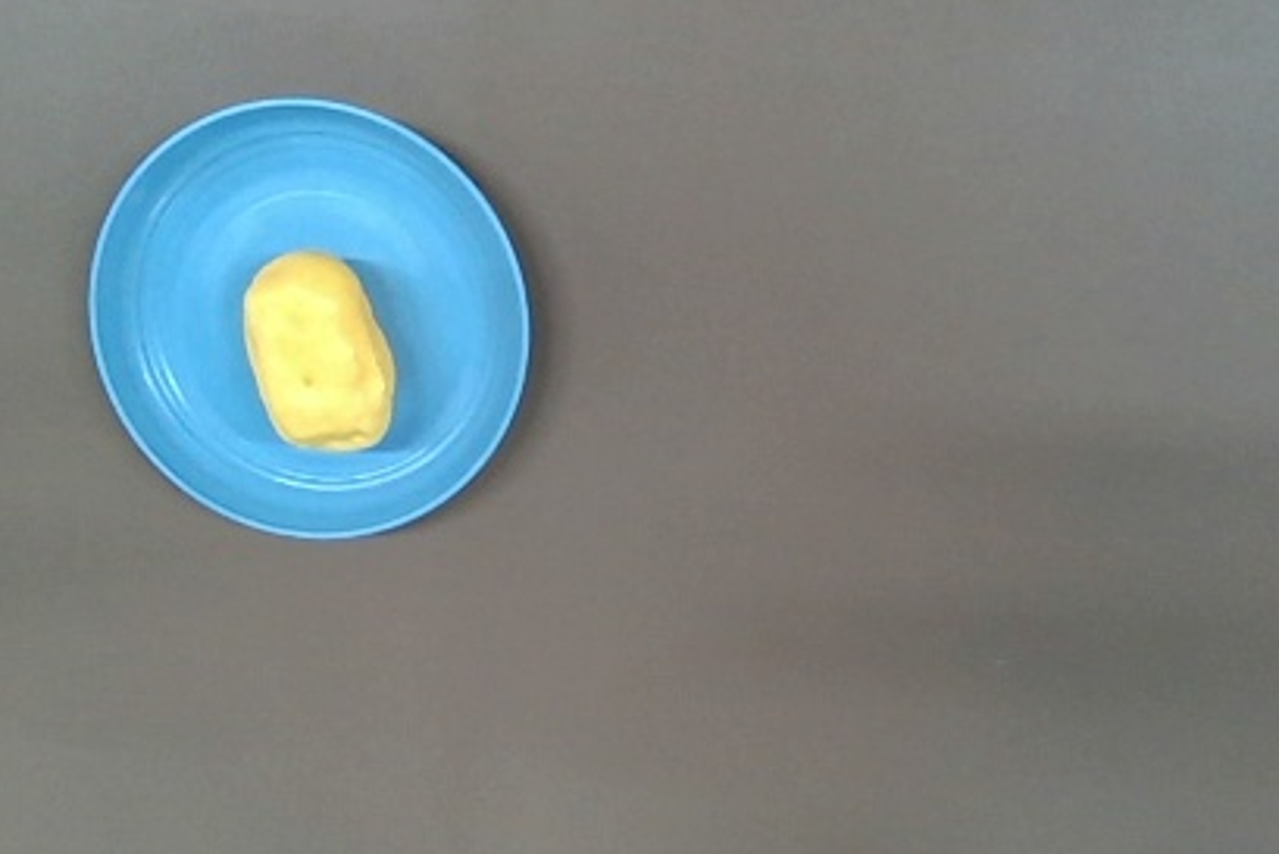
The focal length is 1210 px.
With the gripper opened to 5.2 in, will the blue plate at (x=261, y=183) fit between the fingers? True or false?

false

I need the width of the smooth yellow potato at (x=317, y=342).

5.6 cm

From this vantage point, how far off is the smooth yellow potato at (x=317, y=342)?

51.6 cm

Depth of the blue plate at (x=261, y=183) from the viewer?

54.1 cm

